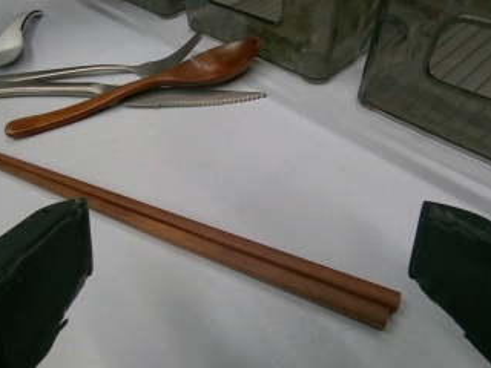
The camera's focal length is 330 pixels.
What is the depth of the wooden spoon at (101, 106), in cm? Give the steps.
Real size ≈ 17.3 cm
Edges: (17, 137), (256, 51)
Size in the image = √((256 - 17)² + (137 - 51)²) = 254 px
Distance from the camera = focal length × real size / size in the image = 330 × 17.3 / 254 = 22.5 cm
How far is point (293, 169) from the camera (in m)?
0.178
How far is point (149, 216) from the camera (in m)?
0.163
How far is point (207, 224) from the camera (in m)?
0.161
